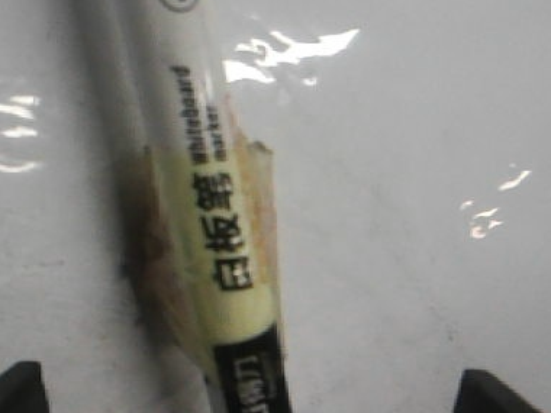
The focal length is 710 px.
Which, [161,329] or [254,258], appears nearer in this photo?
[254,258]

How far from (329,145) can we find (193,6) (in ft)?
0.208

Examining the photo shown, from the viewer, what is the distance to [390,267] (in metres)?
0.181

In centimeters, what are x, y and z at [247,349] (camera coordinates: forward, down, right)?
(12.1, 2.4, -0.5)

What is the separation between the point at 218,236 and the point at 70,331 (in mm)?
38

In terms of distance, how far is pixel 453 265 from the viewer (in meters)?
0.196

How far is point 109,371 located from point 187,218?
43mm

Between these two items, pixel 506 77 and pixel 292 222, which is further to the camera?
pixel 506 77

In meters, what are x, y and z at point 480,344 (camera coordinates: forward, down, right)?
(0.209, 0.040, 0.059)

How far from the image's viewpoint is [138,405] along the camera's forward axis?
142 millimetres

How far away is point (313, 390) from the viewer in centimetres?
17.1

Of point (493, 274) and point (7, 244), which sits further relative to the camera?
point (493, 274)

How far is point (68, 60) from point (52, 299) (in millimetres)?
43

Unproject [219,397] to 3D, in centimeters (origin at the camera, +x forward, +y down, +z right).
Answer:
(12.4, 3.3, -1.0)

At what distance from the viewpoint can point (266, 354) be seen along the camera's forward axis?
12.2cm

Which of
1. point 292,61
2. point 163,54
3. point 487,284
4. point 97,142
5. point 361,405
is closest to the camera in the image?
point 163,54

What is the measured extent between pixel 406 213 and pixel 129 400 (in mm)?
83

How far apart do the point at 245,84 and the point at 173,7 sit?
0.140 ft

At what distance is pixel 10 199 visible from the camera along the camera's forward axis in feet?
0.399

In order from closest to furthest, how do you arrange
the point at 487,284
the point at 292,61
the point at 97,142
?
the point at 97,142
the point at 292,61
the point at 487,284

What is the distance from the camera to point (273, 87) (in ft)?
0.498

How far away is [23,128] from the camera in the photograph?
0.121 metres

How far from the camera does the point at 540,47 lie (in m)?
0.206
